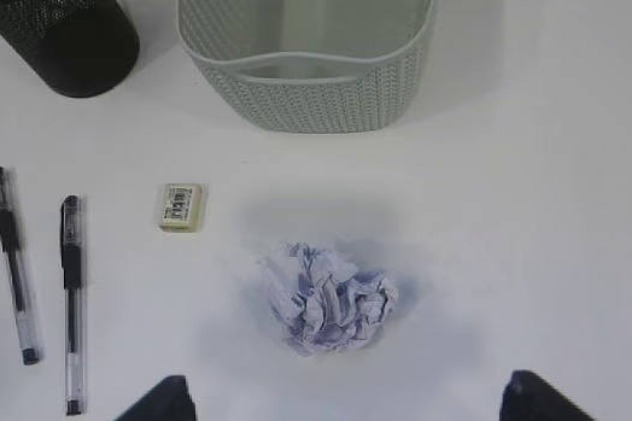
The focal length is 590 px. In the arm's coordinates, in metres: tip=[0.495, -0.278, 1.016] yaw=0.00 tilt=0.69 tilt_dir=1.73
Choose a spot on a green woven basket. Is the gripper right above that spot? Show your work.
Green woven basket: at (304, 72)
Where the gripper would land: (387, 407)
Error right in the image: about -0.039 m
Error up in the image: about 0.181 m
Image right, in the arm's axes = (cos(yaw), sin(yaw)) = (cos(0.00), sin(0.00)) = (1.000, 0.000)
Image up, in the arm's axes = (-sin(yaw), cos(yaw)) = (0.000, 1.000)
Move = error right * image right + error up * image up = -0.039 * (1.000, 0.000) + 0.181 * (0.000, 1.000) = (-0.039, 0.181) m
Goal = tip + move = (0.495, -0.278) + (-0.039, 0.181) = (0.456, -0.097) m
Distance to move = sqrt((-0.039)^2 + 0.181^2) = 0.185 m
Lined up (within 0.02 m)? 0.185 >= 0.02, so no
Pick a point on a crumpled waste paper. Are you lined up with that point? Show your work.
Crumpled waste paper: at (325, 298)
Where the gripper would land: (387, 407)
Error right in the image: about -0.032 m
Error up in the image: about 0.058 m
Image right, in the arm's axes = (cos(yaw), sin(yaw)) = (cos(0.00), sin(0.00)) = (1.000, 0.000)
Image up, in the arm's axes = (-sin(yaw), cos(yaw)) = (0.000, 1.000)
Move = error right * image right + error up * image up = -0.032 * (1.000, 0.000) + 0.058 * (0.000, 1.000) = (-0.032, 0.058) m
Goal = tip + move = (0.495, -0.278) + (-0.032, 0.058) = (0.463, -0.220) m
Distance to move = sqrt((-0.032)^2 + 0.058^2) = 0.066 m
Lined up (within 0.02 m)? 0.066 >= 0.02, so no
